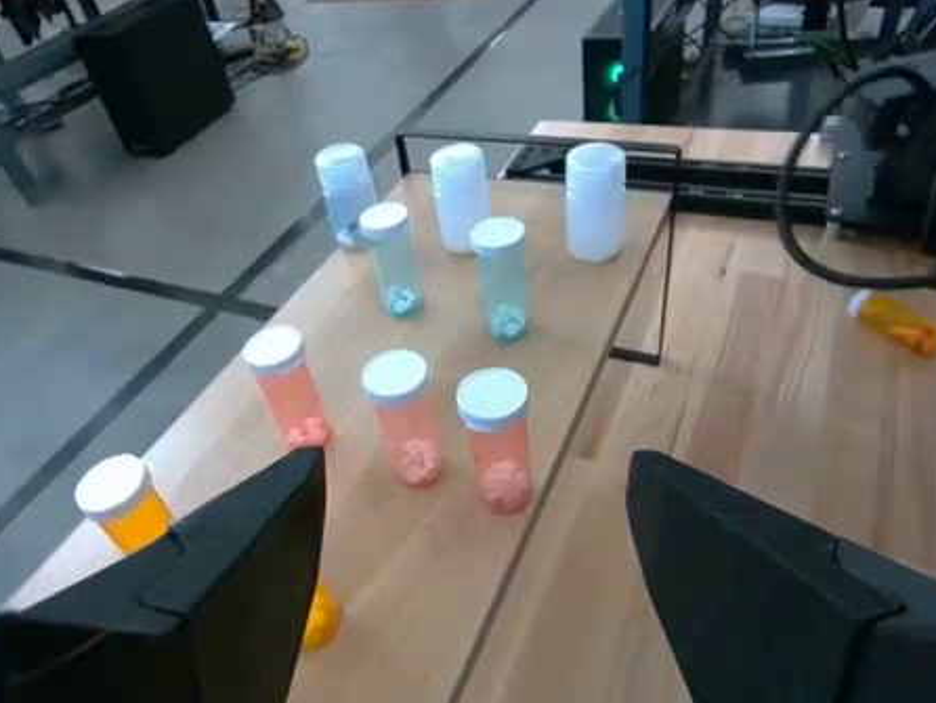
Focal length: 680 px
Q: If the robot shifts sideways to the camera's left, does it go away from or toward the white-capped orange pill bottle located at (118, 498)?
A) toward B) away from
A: A) toward
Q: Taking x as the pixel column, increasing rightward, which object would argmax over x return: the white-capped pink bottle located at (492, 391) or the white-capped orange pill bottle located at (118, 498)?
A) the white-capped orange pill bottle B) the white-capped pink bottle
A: B) the white-capped pink bottle
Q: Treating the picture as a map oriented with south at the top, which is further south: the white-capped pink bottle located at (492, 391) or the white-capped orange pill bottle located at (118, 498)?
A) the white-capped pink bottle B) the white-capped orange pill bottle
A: A) the white-capped pink bottle
